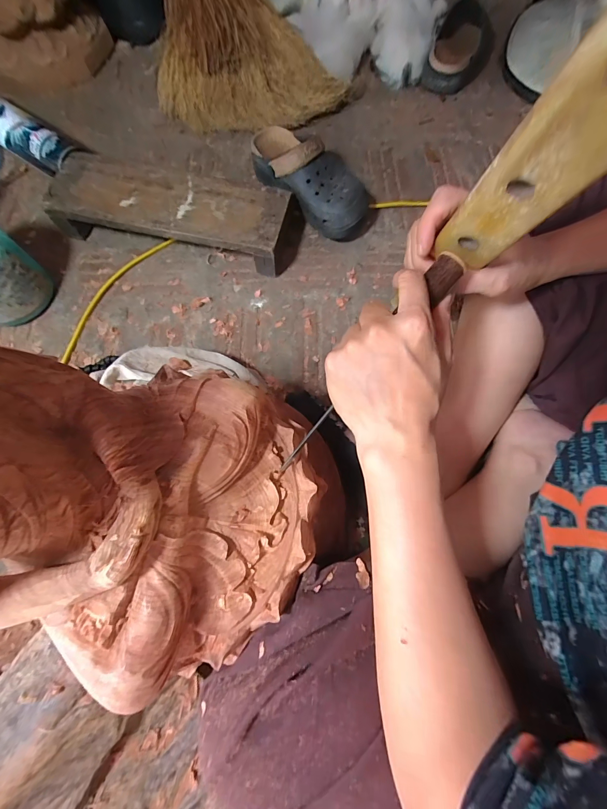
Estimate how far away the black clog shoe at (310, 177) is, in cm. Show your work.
Edge pixels: (256, 132), (364, 226)
True size parallel to the image plane ≈ 21.5 cm
Size in the image = √((364 − 256)² + (226 − 132)²) = 143 px
Focal length ≈ 330 px
Distance = focal length × true size / size in the image = 330 × 21.5 / 143 = 49.6 cm
